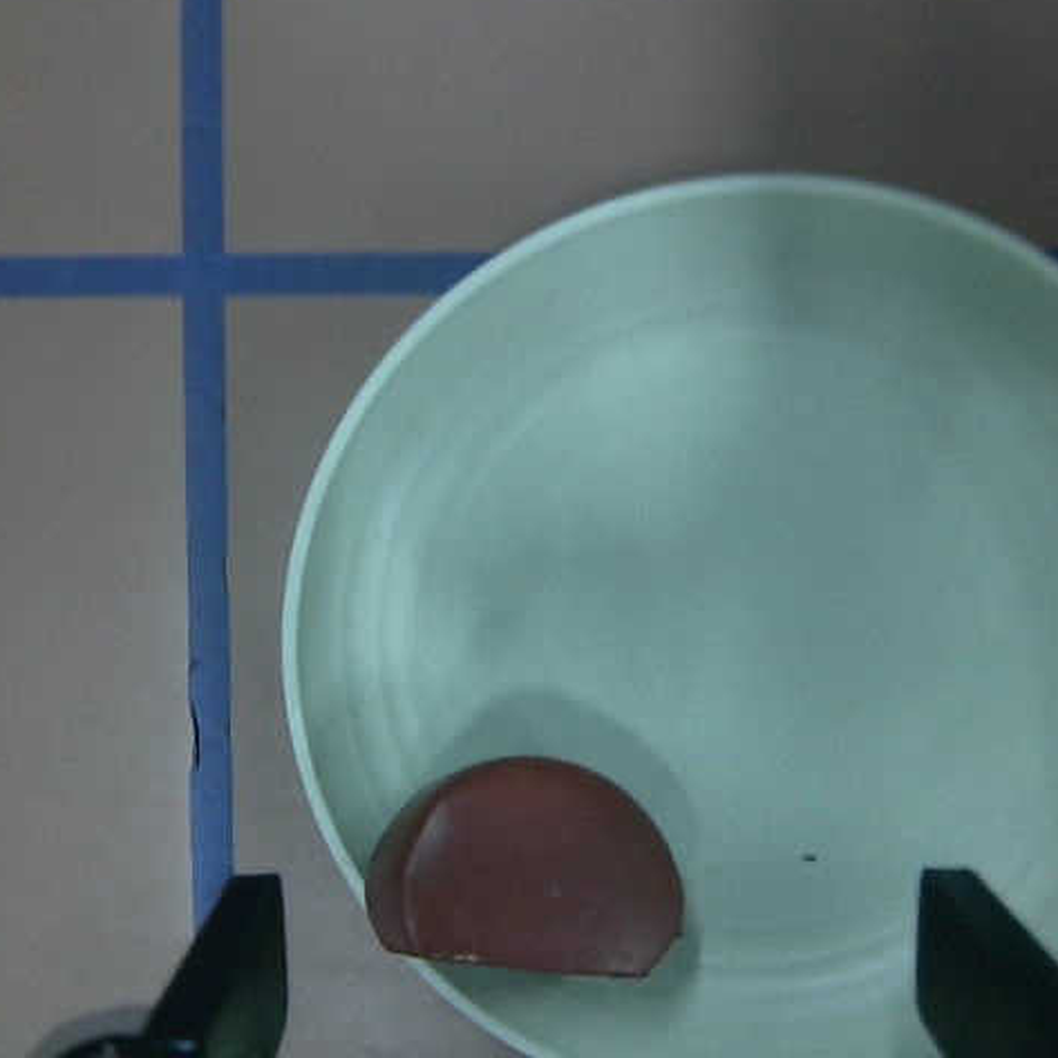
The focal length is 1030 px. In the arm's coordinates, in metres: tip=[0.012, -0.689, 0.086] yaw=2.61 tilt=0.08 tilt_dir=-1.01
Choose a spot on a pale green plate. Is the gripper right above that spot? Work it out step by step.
Pale green plate: pixel (772, 504)
Spot straight below the gripper: (592, 792)
Gap right in the image ≈ 0.041 m
Gap up in the image ≈ 0.057 m
Image right, in the arm's axes = (cos(yaw), sin(yaw)) = (cos(2.61), sin(2.61)) = (-0.862, 0.507)
Image up, in the arm's axes = (-sin(yaw), cos(yaw)) = (-0.507, -0.862)
Move = gap right × image right + gap up × image up = 0.041 × (-0.862, 0.507) + 0.057 × (-0.507, -0.862) = (-0.064, -0.028) m
Target = tip + move = (0.012, -0.689) + (-0.064, -0.028) = (-0.052, -0.717) m
Length of the move = √((-0.064)² + (-0.028)²) = 0.070 m
Lined up (within 0.02 m)? 0.070 ≥ 0.02, so no
